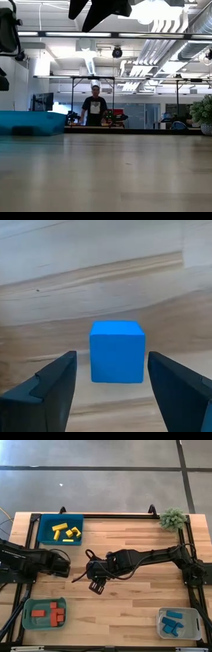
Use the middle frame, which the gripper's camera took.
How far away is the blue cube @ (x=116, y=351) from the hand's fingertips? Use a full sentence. From the end effector fingertips to the blue cube @ (x=116, y=351) it is 0.009 m.
